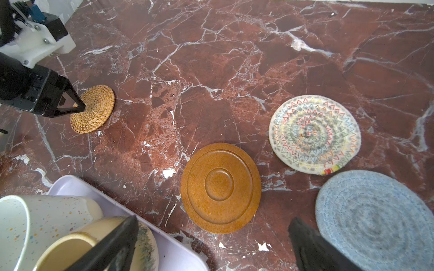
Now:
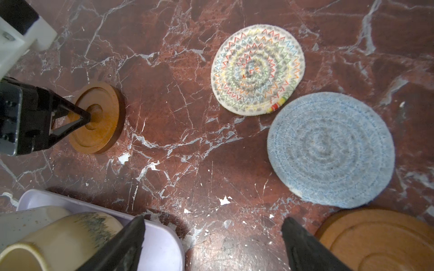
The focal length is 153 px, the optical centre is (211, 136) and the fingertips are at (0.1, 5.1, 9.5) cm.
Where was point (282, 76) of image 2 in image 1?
[338, 146]
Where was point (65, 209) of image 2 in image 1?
[97, 203]
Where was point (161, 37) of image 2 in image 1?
[227, 78]
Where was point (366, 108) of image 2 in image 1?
[418, 200]
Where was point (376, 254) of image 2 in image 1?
out of view
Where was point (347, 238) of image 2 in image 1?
out of view
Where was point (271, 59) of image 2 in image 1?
[329, 128]
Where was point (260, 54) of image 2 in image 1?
[319, 121]
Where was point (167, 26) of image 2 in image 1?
[235, 71]
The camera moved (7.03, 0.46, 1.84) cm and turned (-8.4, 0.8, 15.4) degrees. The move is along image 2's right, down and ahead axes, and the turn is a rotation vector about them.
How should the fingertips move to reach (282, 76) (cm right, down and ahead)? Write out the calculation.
Match in image 1: (338, 146)
Lens distortion: small
Corrected for the turn = (338, 146) rotated by (8.4, -0.8, -15.4) degrees = (332, 90)
Disparity in x = 332 - 282 = 50 px
Pixels from centre = 332 - 211 = 121 px
Depth = (focal length × move right - pixels from centre × move ahead) / disparity = (153 × 7.03 - 121 × 1.84) / 50 = (1075.59 - 222.64) / 50 = 852.95 / 50 = 17.1 cm
Right of the camera ≈ 7.9 cm
Down from the camera ≈ -6.3 cm
Offset = (right, down, depth) - fingertips = (7.9, -6.3, 17.1) - (0.1, 5.1, 9.5) = (7.8, -11.4, 7.6) cm
Between the fingers? no
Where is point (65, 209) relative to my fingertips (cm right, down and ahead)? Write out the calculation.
Match in image 1: (97, 203)
Lens distortion: small
Corrected for the turn = (97, 203) rotated by (8.4, -0.8, -15.4) degrees = (119, 204)
Disparity in x = 119 - 65 = 54 px
Pixels from centre = 119 - 211 = -92 px
Depth = (focal length × move right - pixels from centre × move ahead) / disparity = (153 × 7.03 - (-92) × 1.84) / 54 = (1075.59 - (-169.28)) / 54 = 1244.87 / 54 = 23.1 cm
Right of the camera ≈ -22.2 cm
Down from the camera ≈ 10.2 cm
Offset = (right, down, depth) - fingertips = (-22.2, 10.2, 23.1) - (0.1, 5.1, 9.5) = (-22.3, 5.1, 13.6) cm
Between the fingers? no
